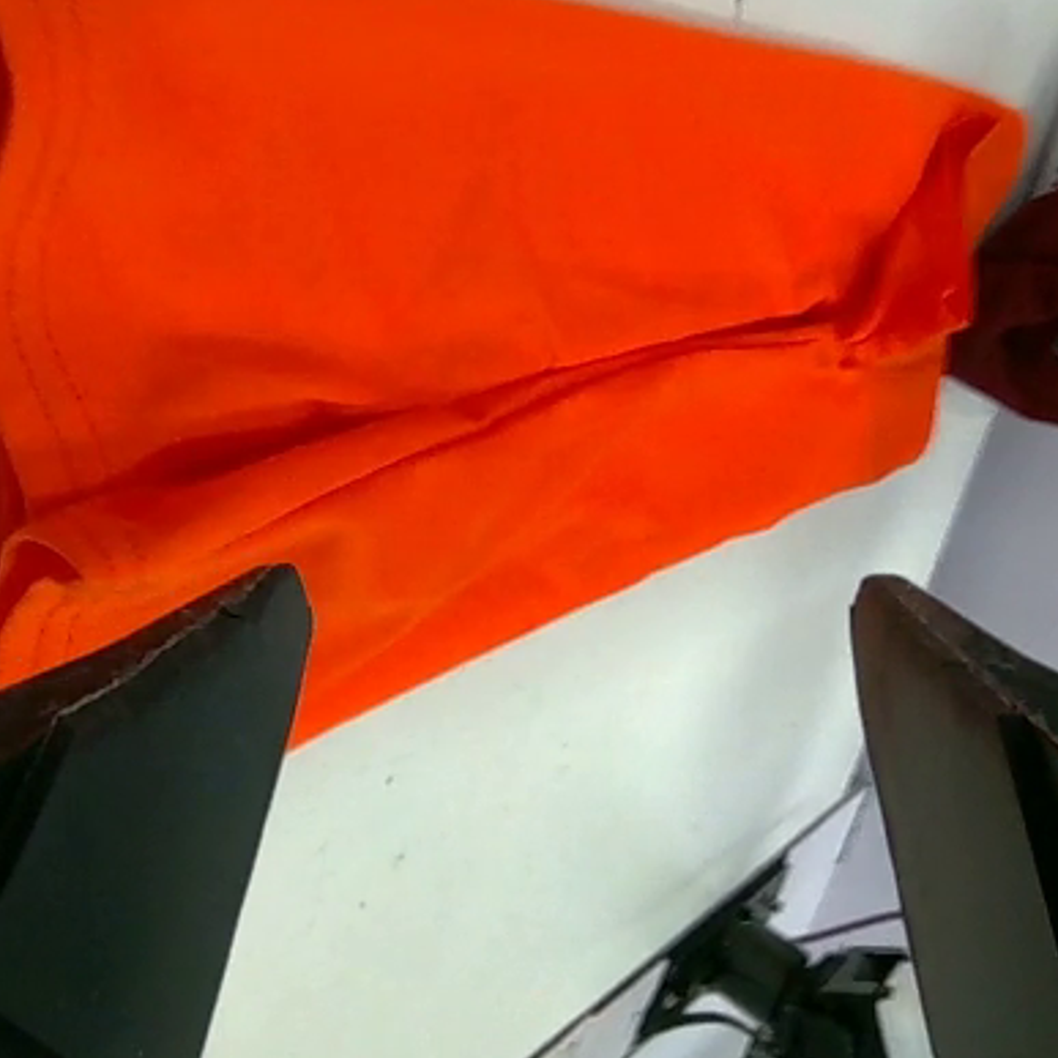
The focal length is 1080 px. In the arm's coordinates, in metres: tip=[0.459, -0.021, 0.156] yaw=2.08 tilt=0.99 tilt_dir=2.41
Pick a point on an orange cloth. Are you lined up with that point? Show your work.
Orange cloth: at (466, 299)
Spot straight below the gripper: (70, 357)
Error right in the picture ≈ 0.108 m
Error up in the picture ≈ -0.030 m (measured in the arm's xy plane; from this camera angle, the point appears above the landing spot)
Picture right, in the arm's axes = (cos(yaw), sin(yaw)) = (cos(2.08), sin(2.08)) = (-0.487, 0.873)
Picture up, in the arm's axes = (-sin(yaw), cos(yaw)) = (-0.873, -0.487)
Move = error right × picture right + error up × picture up = 0.108 × (-0.487, 0.873) + (-0.030) × (-0.873, -0.487) = (-0.026, 0.109) m
Target = tip + move = (0.459, -0.021) + (-0.026, 0.109) = (0.433, 0.088) m
Length of the move = √((-0.026)² + 0.109²) = 0.112 m
Lined up (within 0.02 m)? 0.112 ≥ 0.02, so no
